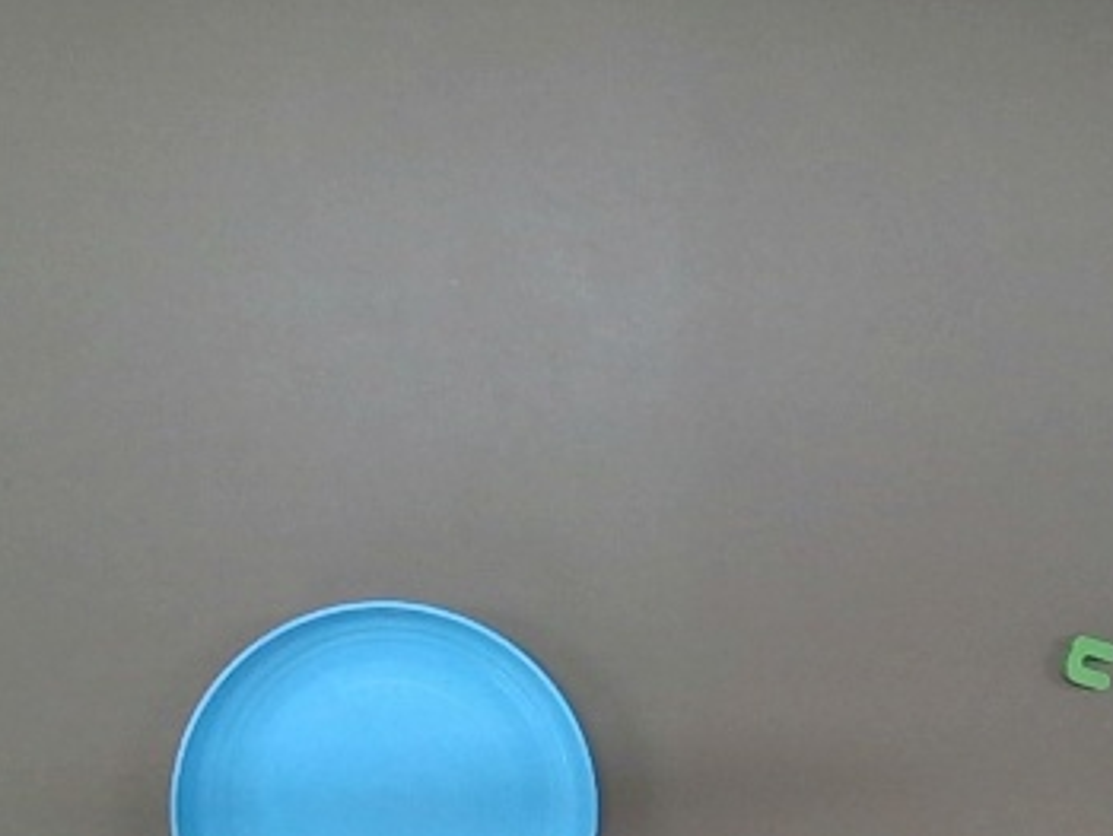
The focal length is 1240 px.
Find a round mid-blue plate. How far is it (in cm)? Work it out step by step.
Location: (383, 799)
Opposite edges: (173, 808), (596, 808)
Span in the image = 596 - 173 = 423 px
True span: about 19.6 cm
Distance = focal length * true span / span in the image = 1240 * 19.6 / 423 = 57.5 cm
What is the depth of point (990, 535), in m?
0.596
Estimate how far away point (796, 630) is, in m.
0.596
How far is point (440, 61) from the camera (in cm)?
57.0
